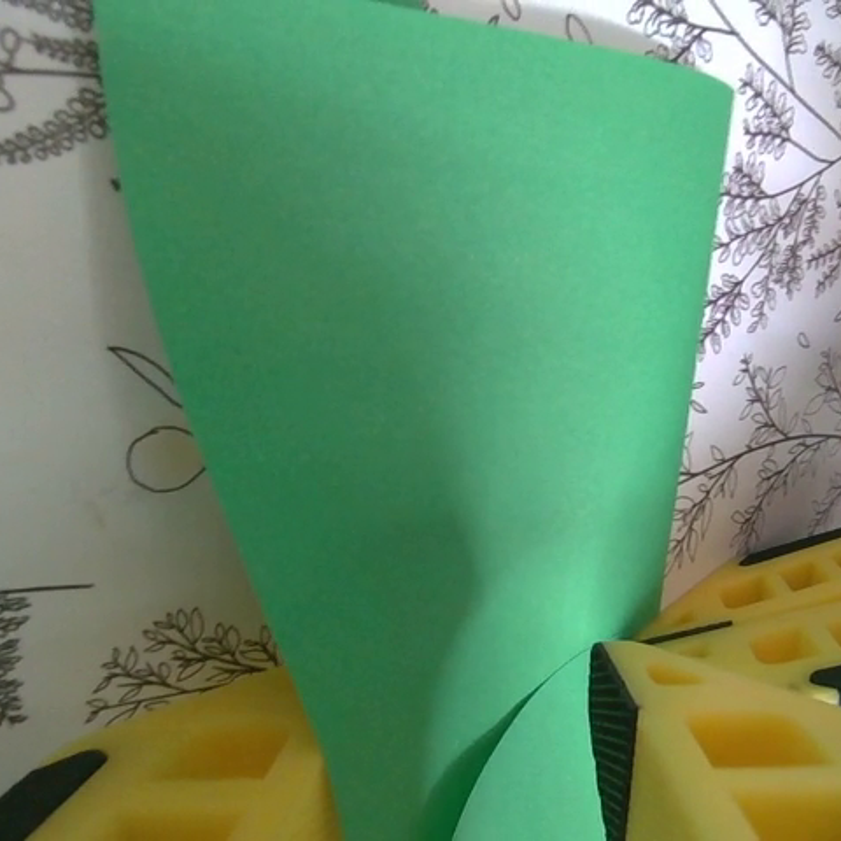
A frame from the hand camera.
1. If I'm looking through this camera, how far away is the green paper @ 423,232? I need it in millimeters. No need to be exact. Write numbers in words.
eighty-three millimetres
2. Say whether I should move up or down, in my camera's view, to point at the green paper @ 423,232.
up
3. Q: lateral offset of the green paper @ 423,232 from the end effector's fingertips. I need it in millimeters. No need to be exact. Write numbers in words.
eight millimetres to the left
